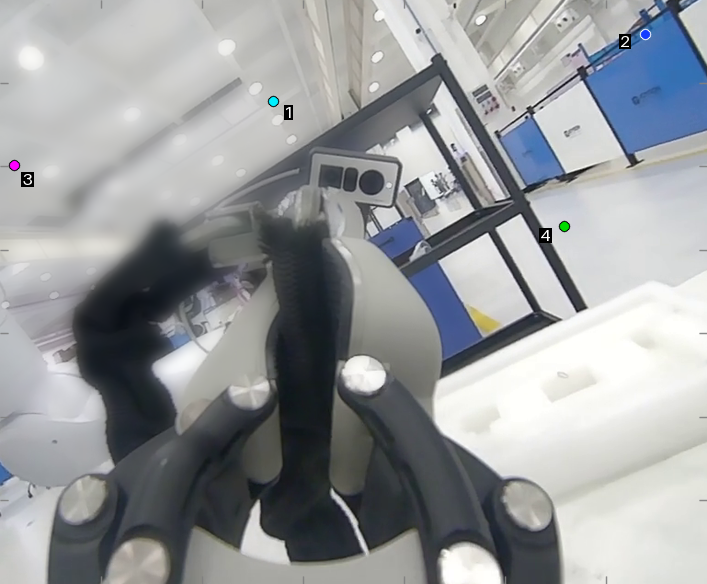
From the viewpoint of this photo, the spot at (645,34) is 3.1 m away.
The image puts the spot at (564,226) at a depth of 3.4 m.
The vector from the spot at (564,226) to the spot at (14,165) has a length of 6.5 m.
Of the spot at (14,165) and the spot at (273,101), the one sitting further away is the spot at (273,101).
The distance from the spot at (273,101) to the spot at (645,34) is 5.0 m.
